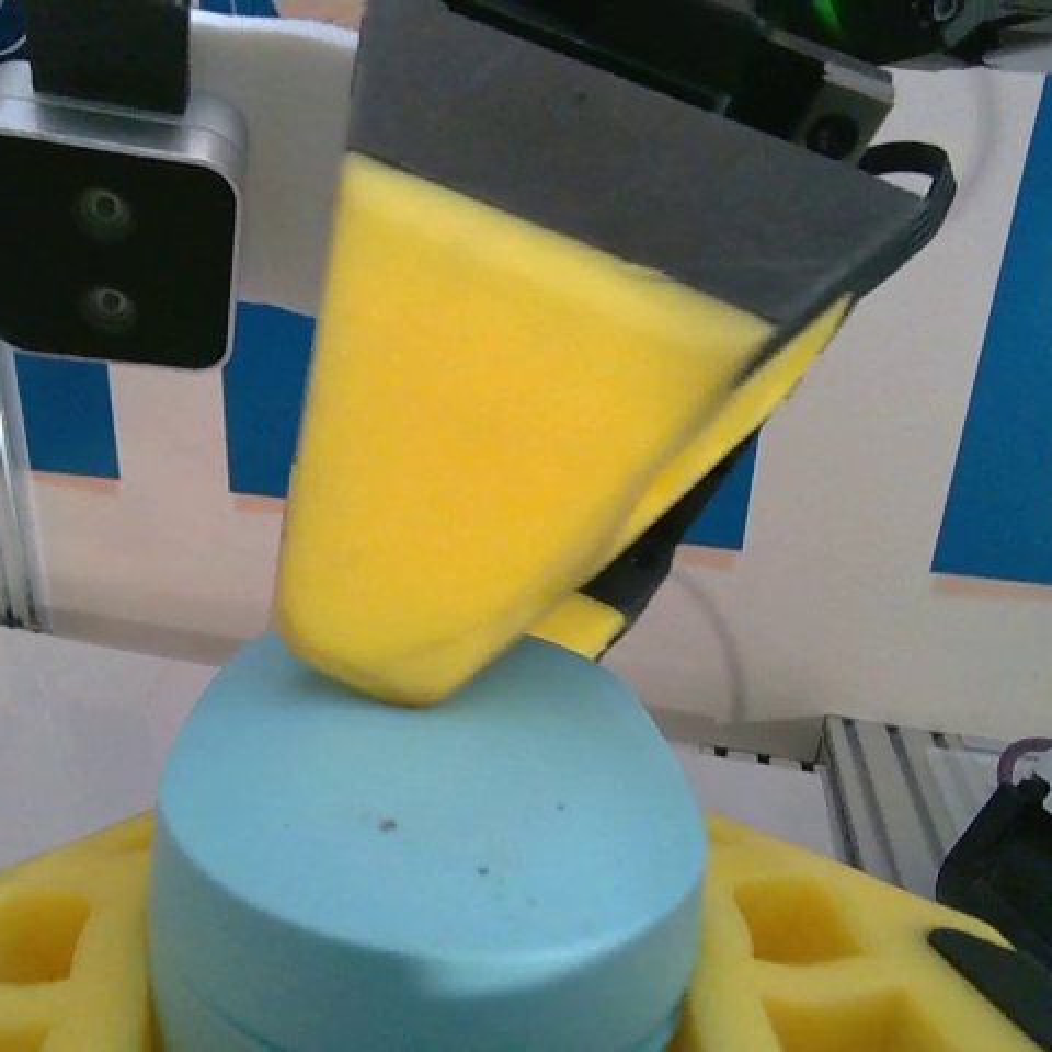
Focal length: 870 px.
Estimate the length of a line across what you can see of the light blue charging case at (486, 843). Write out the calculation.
True size ~ 3.8 cm
Opposite edges: (156, 843), (704, 843)
Size in pixels = 704 - 156 = 548 px
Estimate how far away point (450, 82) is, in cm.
7.1
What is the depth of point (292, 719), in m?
0.070
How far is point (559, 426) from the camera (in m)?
0.060
